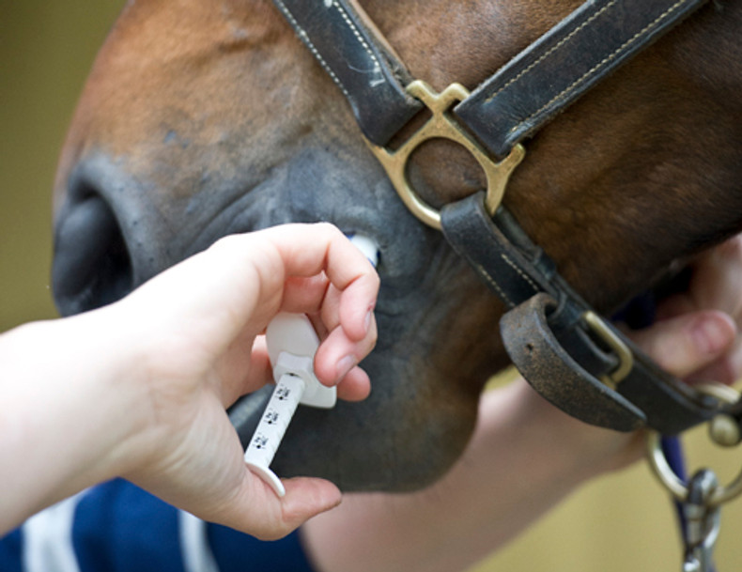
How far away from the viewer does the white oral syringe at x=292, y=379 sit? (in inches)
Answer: About 24.8 in
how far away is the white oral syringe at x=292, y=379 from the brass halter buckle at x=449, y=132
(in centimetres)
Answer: About 16.9 cm
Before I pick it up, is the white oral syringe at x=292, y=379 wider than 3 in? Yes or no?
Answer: No
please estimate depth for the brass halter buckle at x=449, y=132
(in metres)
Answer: About 0.681 m
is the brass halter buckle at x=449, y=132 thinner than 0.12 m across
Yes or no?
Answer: Yes
